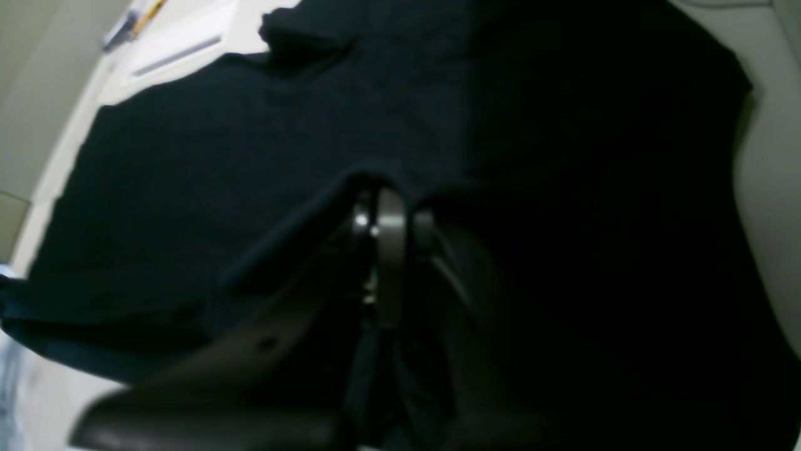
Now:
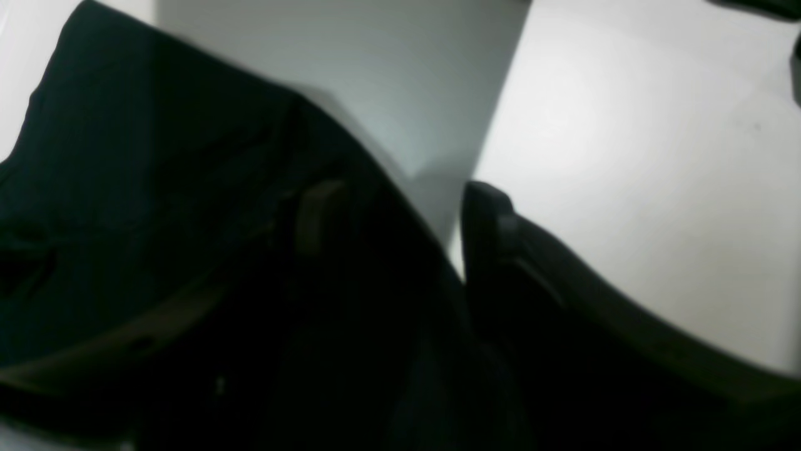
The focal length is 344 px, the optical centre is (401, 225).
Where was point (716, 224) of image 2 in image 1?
out of view
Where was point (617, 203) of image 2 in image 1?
out of view
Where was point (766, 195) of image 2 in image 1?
out of view
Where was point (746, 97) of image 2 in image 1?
out of view
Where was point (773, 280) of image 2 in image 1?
out of view
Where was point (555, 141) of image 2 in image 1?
out of view
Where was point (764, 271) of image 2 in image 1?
out of view
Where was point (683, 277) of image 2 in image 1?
out of view
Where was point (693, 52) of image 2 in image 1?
out of view
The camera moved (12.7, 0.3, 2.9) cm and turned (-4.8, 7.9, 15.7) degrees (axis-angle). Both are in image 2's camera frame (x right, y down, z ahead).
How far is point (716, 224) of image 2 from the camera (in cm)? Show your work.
Match in image 1: out of view, so can't triangulate
Depth ≈ 9.8 cm
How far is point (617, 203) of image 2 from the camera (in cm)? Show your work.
Match in image 1: out of view, so can't triangulate
Depth ≈ 10.7 cm
